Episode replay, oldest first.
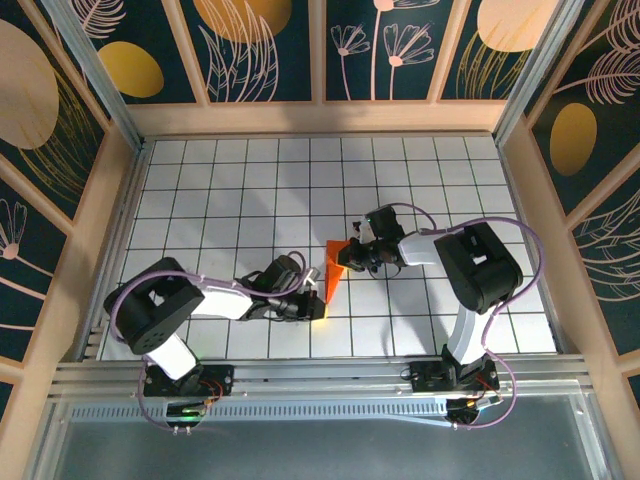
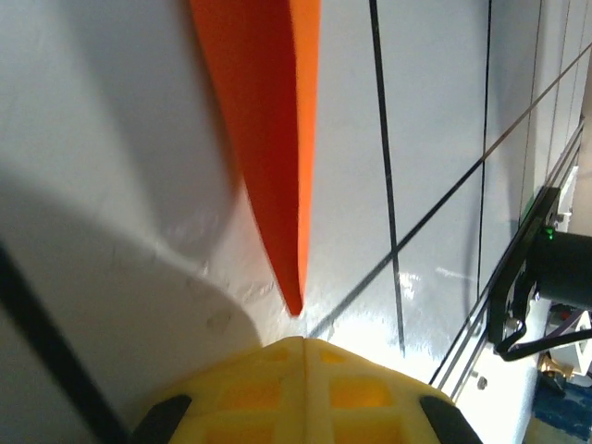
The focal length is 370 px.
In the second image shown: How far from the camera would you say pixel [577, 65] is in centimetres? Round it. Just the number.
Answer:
38
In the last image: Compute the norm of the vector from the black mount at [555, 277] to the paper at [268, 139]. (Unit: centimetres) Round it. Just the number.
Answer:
33
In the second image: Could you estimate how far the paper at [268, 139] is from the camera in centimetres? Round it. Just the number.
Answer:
7
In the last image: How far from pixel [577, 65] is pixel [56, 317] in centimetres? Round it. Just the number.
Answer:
51
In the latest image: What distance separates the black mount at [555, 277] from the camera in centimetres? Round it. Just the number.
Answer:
30
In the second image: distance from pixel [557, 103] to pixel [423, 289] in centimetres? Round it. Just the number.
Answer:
29
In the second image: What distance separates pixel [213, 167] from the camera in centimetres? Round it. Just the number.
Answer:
7
